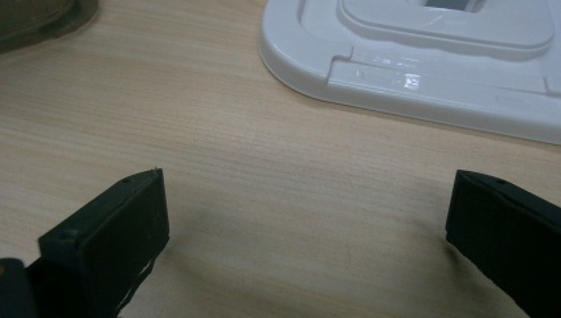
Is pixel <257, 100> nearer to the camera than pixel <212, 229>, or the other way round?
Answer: Pixel <212, 229>.
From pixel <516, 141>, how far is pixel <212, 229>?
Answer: Approx. 12.5cm.
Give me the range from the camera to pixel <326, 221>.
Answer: Approx. 10.2cm.
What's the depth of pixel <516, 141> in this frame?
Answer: Approx. 11.6cm.
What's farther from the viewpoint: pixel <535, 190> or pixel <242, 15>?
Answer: Pixel <242, 15>.
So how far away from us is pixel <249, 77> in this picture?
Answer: Approx. 13.5cm.
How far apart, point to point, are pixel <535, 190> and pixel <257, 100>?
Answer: Approx. 11.3cm.
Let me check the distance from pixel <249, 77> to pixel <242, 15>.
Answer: Approx. 4.6cm.
